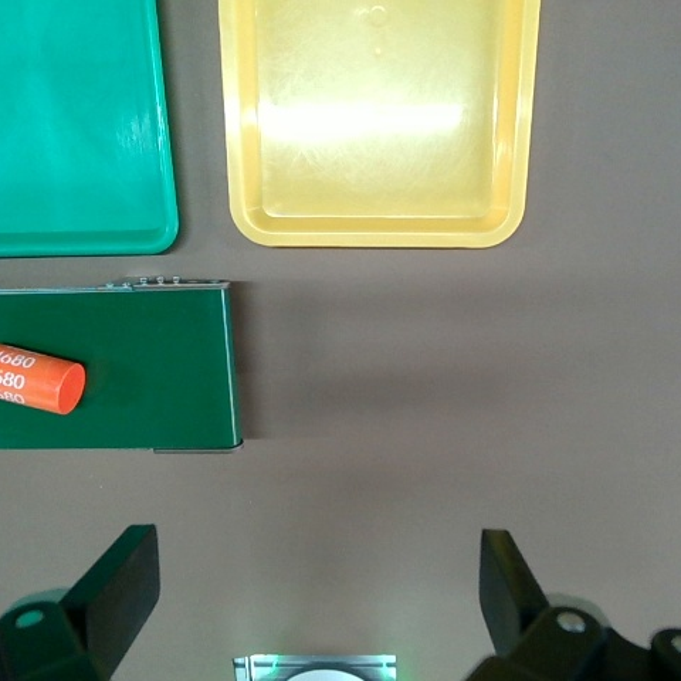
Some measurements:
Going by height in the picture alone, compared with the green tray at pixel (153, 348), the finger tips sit lower.
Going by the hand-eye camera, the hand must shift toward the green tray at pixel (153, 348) up.
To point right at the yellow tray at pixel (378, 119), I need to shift 1.2 inches right and 8.7 inches up.
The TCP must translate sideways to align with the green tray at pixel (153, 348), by 6.8 inches left.
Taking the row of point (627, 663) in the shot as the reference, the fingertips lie above it.
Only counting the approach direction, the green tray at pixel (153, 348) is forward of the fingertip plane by 13.1 inches.
